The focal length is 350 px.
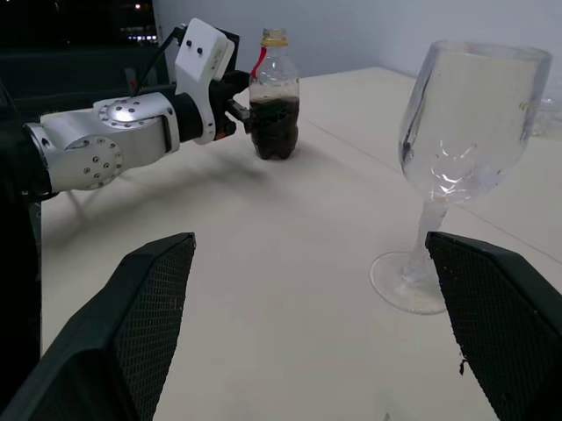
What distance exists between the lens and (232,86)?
37.9cm

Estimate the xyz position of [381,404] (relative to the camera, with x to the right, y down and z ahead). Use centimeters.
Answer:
(6.4, 11.7, 20.8)

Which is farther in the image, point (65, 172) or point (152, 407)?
point (65, 172)

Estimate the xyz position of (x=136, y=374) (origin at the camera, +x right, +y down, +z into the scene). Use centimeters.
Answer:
(-2.6, 3.0, 6.3)

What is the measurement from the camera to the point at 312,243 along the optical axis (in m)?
0.33

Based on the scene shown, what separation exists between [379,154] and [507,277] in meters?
0.43

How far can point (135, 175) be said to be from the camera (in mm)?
419

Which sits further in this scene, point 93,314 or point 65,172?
point 65,172

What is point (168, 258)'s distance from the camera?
80 millimetres

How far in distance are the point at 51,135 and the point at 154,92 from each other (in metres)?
0.11

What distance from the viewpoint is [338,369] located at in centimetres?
22.6

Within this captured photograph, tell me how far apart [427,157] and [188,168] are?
30.4cm

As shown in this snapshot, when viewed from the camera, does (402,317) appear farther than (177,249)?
Yes

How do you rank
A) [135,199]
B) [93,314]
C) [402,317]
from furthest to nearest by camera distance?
1. [135,199]
2. [402,317]
3. [93,314]

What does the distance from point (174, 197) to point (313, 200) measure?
0.499 ft

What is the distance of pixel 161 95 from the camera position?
34.4cm

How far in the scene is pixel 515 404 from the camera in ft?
0.22

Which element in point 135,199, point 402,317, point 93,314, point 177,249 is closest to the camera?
point 93,314

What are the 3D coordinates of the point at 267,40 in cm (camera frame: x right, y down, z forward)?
(-1.1, -19.9, 39.9)

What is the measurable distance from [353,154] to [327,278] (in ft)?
0.78

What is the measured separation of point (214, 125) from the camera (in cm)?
37.7

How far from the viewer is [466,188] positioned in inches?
7.95

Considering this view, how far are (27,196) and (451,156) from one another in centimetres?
32.6
